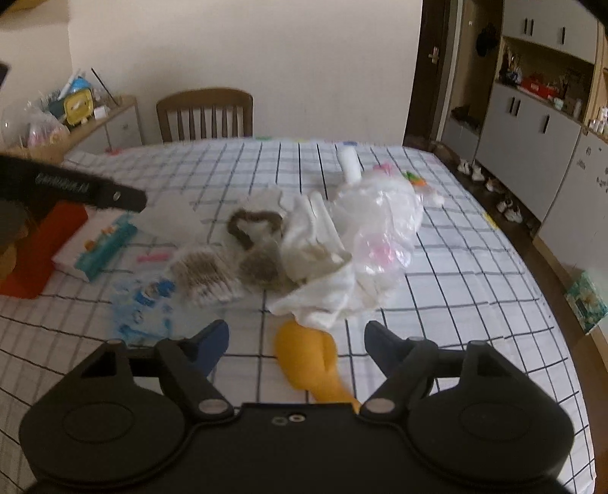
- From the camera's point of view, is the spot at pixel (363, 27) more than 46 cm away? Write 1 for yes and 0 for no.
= 1
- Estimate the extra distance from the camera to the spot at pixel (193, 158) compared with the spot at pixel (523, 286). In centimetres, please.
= 21.8
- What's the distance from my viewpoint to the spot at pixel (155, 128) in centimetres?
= 111.2
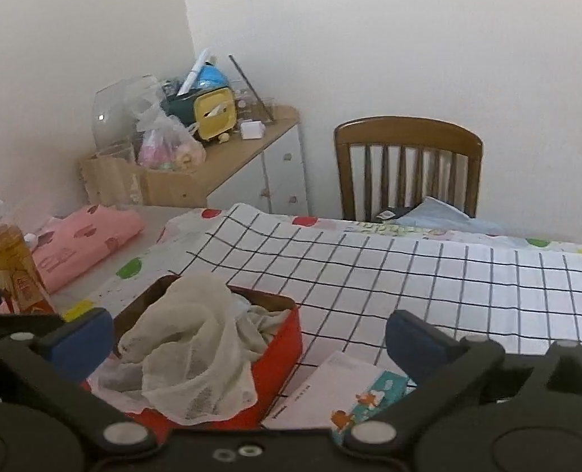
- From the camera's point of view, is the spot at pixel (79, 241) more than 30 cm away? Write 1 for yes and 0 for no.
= 1
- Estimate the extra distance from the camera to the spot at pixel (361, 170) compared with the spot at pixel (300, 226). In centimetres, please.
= 59.7
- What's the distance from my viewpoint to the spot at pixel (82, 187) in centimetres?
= 93.3
